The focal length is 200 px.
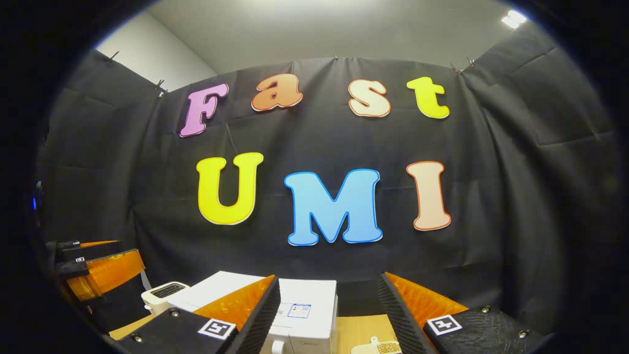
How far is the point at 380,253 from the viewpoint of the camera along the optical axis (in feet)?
2.13

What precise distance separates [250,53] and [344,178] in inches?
78.38

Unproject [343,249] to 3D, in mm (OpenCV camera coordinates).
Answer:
(104, 297, 665)

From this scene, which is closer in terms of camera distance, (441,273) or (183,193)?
(441,273)

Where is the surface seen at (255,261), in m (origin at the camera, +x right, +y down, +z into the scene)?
(-0.234, 0.363, 0.674)

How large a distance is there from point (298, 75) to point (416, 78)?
58.4cm

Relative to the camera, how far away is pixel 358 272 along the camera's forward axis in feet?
2.09

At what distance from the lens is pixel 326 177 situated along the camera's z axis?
2.387 feet

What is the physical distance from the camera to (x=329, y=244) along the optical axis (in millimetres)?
673

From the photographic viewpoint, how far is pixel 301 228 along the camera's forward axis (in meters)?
0.69

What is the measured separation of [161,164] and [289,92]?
73.1 cm

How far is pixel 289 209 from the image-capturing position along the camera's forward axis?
0.71m

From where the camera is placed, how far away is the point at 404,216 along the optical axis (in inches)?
26.52

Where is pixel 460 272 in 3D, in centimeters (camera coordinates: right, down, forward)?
(59.8, 43.1, 55.6)

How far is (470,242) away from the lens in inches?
22.61

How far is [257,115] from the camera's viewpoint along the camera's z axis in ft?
2.60

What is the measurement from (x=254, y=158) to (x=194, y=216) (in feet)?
1.26

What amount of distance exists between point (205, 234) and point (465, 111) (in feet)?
4.42

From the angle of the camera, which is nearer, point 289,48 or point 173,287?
point 173,287

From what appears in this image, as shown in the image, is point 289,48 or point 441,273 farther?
point 289,48

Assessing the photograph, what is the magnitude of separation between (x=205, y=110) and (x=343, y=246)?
3.056 ft

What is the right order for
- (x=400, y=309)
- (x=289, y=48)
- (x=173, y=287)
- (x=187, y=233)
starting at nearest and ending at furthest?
1. (x=400, y=309)
2. (x=173, y=287)
3. (x=187, y=233)
4. (x=289, y=48)

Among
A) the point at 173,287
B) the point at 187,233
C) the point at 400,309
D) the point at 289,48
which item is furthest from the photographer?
the point at 289,48
